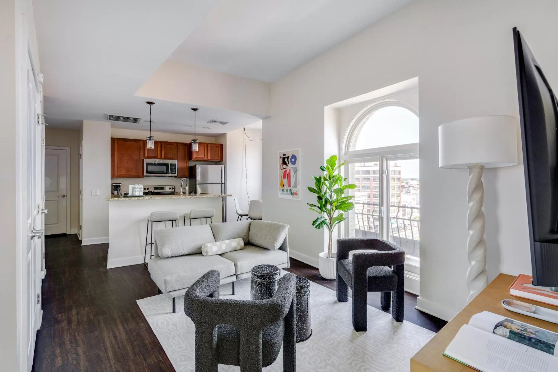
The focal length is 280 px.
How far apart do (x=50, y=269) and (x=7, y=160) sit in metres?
3.56

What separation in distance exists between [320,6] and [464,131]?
1.89m

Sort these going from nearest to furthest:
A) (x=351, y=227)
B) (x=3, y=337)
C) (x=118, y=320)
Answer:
1. (x=3, y=337)
2. (x=118, y=320)
3. (x=351, y=227)

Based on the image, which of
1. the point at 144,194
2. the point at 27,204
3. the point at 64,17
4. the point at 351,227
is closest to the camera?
the point at 27,204

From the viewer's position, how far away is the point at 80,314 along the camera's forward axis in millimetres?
2611

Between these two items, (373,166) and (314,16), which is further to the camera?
(373,166)

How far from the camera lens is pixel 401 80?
9.25ft

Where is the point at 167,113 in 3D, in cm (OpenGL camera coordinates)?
(-191, 123, -471)

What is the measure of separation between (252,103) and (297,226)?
2.18 metres

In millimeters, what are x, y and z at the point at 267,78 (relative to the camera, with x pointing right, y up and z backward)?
(-194, 1810, -4629)

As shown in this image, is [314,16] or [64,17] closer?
[64,17]

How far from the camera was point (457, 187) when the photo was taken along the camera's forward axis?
2395mm

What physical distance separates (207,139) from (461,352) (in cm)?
721

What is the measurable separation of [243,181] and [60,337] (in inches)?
204

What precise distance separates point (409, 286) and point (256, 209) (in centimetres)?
327

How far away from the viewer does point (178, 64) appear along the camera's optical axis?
399cm

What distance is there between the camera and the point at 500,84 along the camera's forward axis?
2115 millimetres

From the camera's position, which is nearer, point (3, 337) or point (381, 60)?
point (3, 337)

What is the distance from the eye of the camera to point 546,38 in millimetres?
1913

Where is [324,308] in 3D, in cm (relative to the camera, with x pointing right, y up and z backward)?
(45, -121, -271)

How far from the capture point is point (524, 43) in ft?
2.43

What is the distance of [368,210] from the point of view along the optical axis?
11.9 ft

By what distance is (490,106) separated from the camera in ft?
7.13
